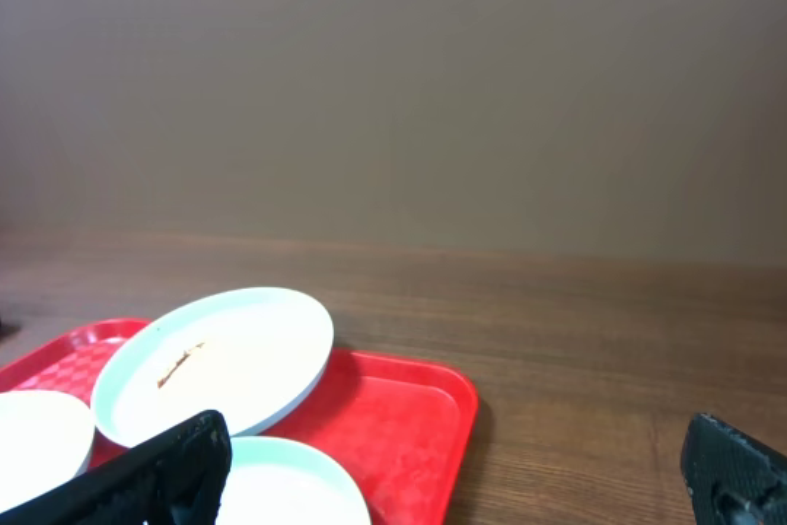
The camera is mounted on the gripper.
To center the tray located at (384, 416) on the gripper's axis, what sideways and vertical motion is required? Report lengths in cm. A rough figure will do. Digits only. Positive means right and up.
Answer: -6, -18
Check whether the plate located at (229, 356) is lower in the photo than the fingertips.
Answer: no
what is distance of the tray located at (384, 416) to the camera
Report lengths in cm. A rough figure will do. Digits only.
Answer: 35
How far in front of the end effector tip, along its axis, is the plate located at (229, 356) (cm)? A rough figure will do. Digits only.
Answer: 27
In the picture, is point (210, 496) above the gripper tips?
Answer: no
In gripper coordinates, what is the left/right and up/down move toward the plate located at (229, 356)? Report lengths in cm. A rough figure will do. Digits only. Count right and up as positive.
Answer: -20, -18
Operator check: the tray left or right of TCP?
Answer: left
